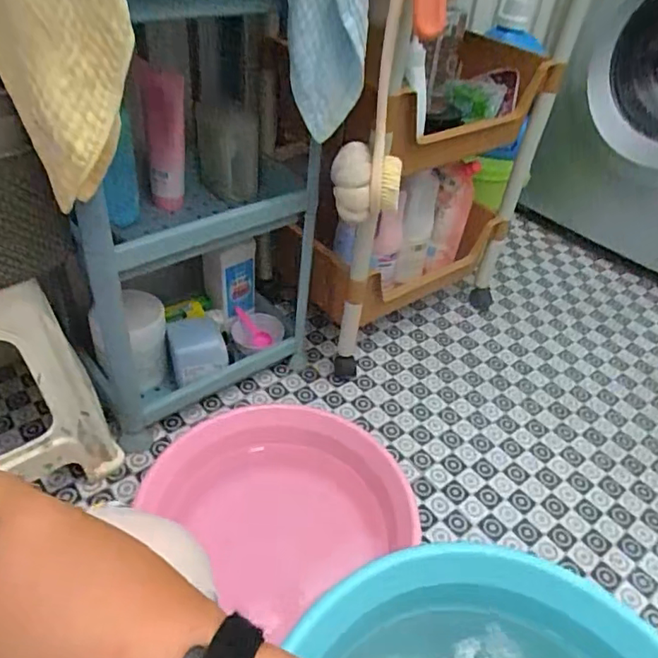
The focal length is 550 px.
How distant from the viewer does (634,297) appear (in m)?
1.386

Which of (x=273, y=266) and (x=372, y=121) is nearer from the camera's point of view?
(x=372, y=121)

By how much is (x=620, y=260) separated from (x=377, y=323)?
0.765 m

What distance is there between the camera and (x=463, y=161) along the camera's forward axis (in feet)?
3.447

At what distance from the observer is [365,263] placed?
1.004m

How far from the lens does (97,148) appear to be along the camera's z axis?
0.506 metres

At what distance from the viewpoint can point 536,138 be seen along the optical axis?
42.10 inches

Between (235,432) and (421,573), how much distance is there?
0.418 m

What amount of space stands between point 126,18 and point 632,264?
1.393 m

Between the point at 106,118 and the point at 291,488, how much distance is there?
553mm

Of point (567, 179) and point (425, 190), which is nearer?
point (425, 190)

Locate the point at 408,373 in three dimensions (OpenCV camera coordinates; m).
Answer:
(0.157, 0.089, 1.086)

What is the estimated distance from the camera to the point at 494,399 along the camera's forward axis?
3.454ft

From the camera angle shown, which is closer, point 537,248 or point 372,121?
point 372,121

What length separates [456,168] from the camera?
106.5cm

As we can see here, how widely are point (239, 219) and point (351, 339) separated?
0.342 m

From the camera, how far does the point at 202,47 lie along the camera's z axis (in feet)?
2.518

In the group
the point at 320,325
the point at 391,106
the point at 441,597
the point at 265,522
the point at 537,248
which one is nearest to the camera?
the point at 441,597

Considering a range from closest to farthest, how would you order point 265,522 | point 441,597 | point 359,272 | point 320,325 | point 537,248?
point 441,597
point 265,522
point 359,272
point 320,325
point 537,248

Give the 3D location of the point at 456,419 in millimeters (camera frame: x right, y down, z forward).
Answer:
(234, 165, 1008)

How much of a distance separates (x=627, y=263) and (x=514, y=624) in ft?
4.141

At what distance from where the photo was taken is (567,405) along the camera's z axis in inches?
41.66

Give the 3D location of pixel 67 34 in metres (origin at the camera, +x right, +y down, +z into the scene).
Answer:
(-0.223, -0.251, 0.469)
